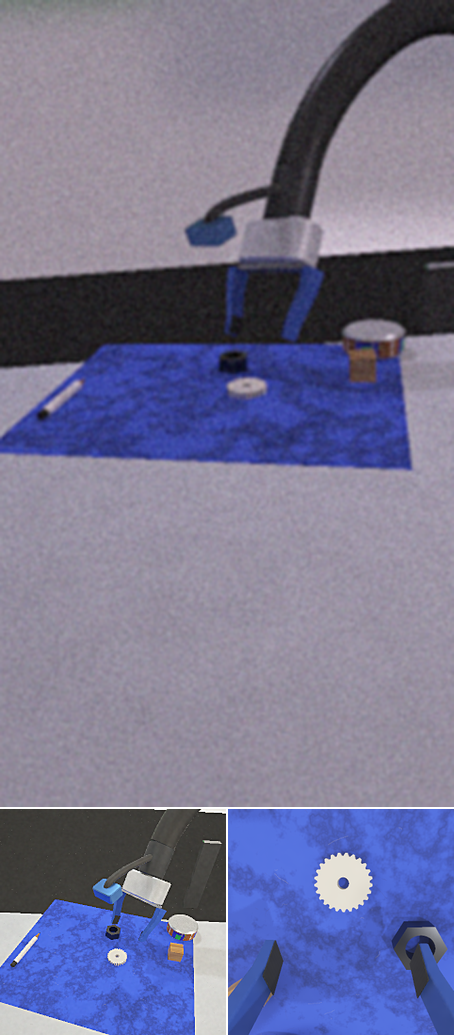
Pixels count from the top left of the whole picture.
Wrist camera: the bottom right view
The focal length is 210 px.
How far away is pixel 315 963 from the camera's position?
21.1cm

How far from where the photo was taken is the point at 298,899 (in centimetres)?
19.6

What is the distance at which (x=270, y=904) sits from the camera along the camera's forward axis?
0.201 meters

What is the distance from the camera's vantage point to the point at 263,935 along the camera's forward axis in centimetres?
21.1

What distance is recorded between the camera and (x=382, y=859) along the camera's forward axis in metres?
0.176

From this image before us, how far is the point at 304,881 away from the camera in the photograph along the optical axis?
19.1 centimetres

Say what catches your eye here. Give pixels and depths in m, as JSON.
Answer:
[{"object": "gear", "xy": [333, 877], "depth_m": 0.178}, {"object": "nut", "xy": [415, 930], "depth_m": 0.168}]
